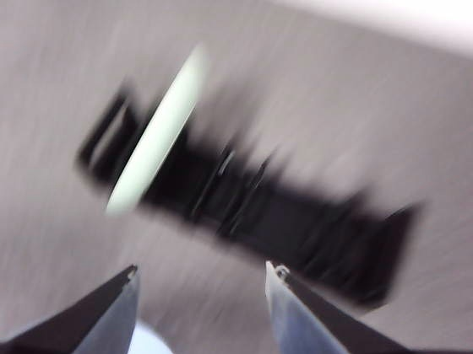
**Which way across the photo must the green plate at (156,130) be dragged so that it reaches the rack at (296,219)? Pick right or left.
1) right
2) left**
1)

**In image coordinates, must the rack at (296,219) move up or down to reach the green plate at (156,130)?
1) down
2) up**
2)

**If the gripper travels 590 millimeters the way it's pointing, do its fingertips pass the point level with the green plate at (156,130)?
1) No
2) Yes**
2)

